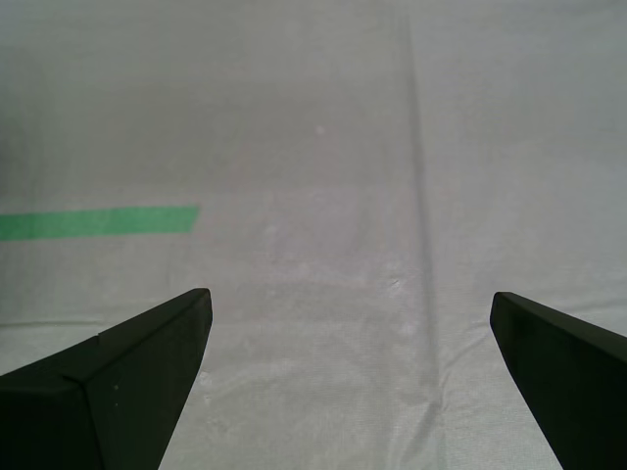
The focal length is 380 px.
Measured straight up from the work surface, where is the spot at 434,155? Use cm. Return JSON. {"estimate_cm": 0.0}
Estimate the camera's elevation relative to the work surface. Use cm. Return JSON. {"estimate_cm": 27.3}
